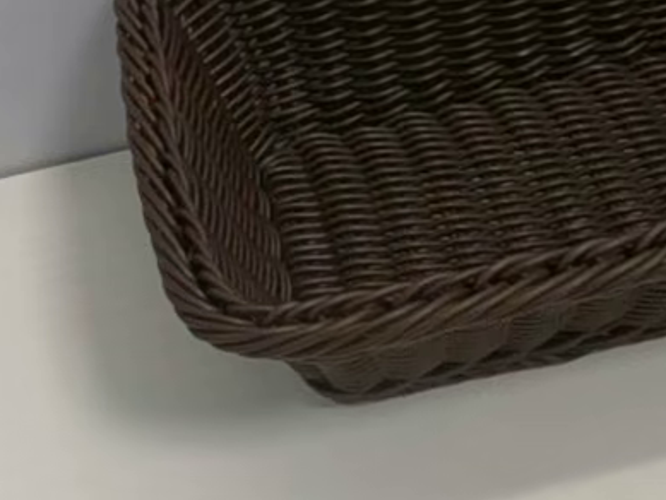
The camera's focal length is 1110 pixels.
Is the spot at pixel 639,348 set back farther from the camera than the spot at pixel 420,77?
No.
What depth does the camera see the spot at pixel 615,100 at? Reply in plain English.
About 47.4 cm.
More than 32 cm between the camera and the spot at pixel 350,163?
Yes.
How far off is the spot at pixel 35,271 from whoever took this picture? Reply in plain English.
Depth: 46.9 cm.
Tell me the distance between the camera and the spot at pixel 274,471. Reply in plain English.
Its depth is about 39.5 cm.
